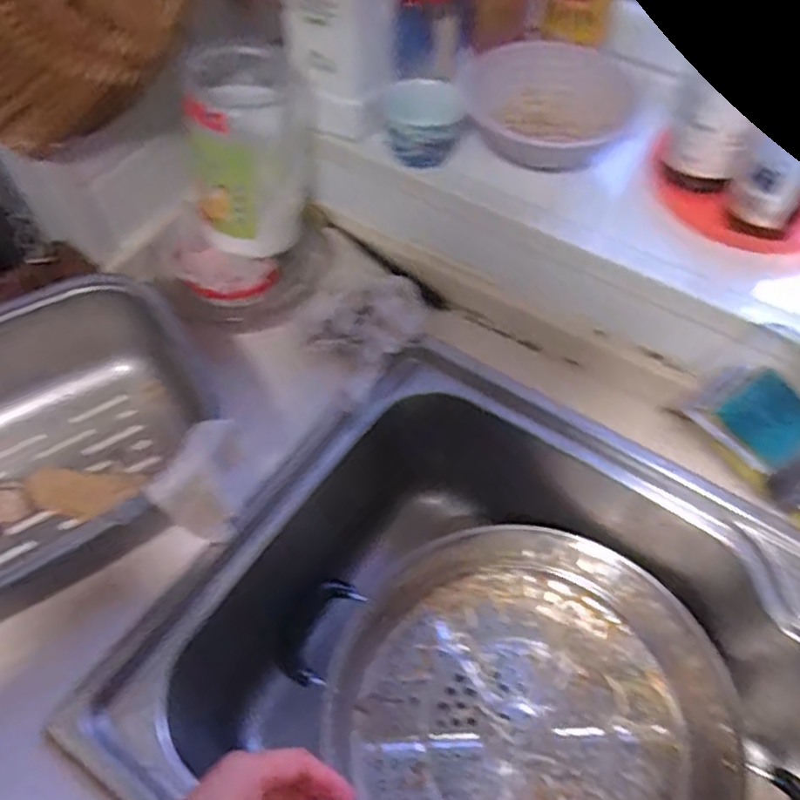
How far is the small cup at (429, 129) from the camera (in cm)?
61.0
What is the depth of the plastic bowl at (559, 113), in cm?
62.1
